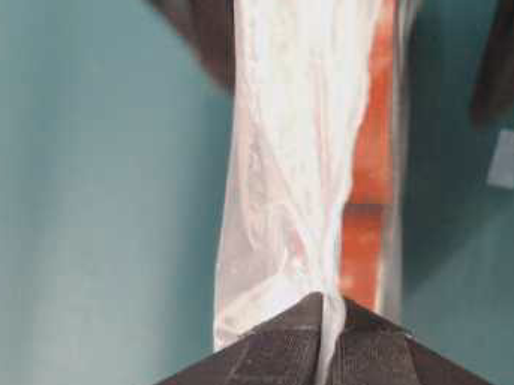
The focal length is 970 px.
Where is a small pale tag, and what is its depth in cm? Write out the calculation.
Position in the image: (505, 158)
Edges: (500, 189), (511, 129)
Span in the image = sqrt((511 - 500)^2 + (189 - 129)^2) = 61 px
True span ≈ 1.9 cm
Depth = focal length * true span / span in the image = 970 * 1.9 / 61 = 30.2 cm
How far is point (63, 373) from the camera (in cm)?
33.7
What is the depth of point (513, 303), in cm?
32.2
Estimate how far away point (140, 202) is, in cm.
31.7
